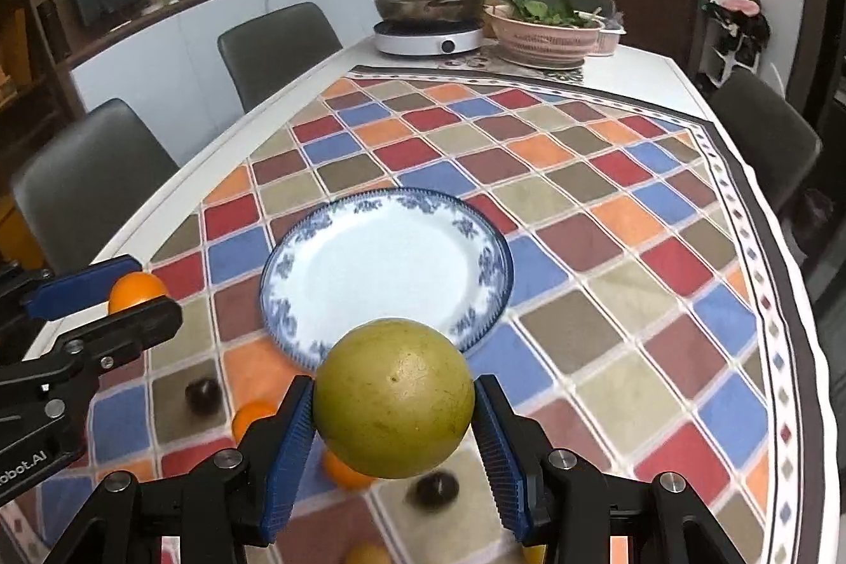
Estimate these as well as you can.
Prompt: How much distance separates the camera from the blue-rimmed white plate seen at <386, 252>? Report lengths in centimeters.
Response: I'd say 35.6 cm.

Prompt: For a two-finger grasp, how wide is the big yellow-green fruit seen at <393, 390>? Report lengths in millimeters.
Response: I'd say 42 mm.

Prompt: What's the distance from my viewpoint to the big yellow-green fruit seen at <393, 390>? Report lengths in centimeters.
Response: I'd estimate 9.0 cm.

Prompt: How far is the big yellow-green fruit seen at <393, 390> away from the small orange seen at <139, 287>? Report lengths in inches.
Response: Best guess: 4.4 in.

